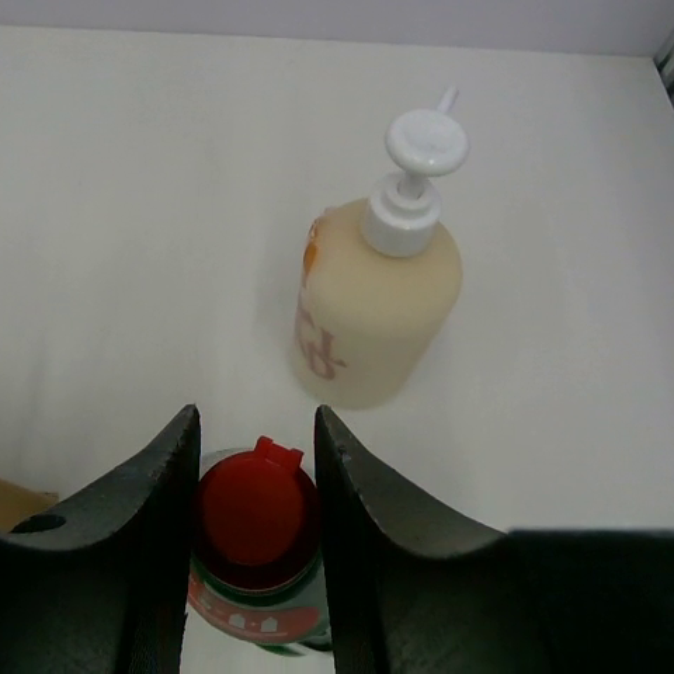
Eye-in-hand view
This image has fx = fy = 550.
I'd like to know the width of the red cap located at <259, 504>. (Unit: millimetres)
Around 26 millimetres, I'd say.
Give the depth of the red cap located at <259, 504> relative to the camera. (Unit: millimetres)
113 millimetres from the camera.
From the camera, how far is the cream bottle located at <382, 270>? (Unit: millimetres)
Depth: 240 millimetres.
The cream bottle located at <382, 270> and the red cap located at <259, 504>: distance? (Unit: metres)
Somewhere around 0.15 metres.
